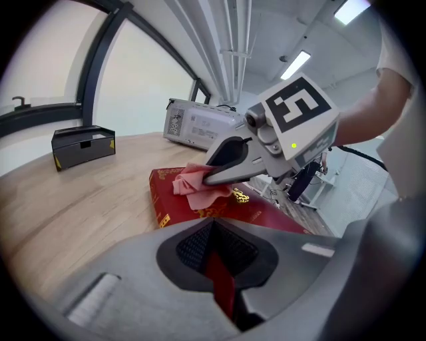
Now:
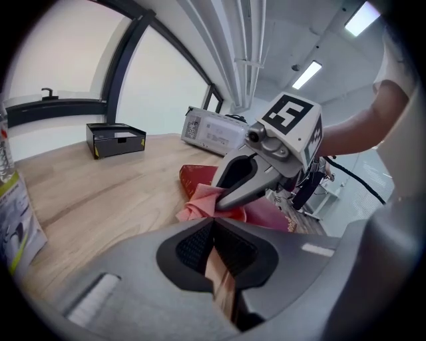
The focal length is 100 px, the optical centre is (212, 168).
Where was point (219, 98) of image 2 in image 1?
[206, 93]
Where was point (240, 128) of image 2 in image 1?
[231, 119]
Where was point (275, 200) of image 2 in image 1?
[271, 193]
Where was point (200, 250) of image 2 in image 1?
on the gripper
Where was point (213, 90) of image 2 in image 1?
[200, 85]
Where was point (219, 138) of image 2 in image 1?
[206, 132]
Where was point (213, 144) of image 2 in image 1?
[201, 140]
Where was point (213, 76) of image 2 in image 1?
[198, 70]
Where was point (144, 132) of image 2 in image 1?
[114, 132]
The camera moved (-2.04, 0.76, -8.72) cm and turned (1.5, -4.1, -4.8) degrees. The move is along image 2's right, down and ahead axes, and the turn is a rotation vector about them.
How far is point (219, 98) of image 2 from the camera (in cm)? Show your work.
Same point in image 1: (206, 93)
Lens distortion: too large to triangulate
Depth by eye ≈ 236.7 cm
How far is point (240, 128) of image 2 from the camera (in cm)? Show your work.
Same point in image 1: (231, 119)
Lens distortion: small
With the camera's turn undone = (231, 119) rotated by (-1.5, 4.1, 4.8) degrees = (242, 123)
Parallax in y = 123 - 128 = -5 px, too small to triangulate
Depth by eye ≈ 56.9 cm
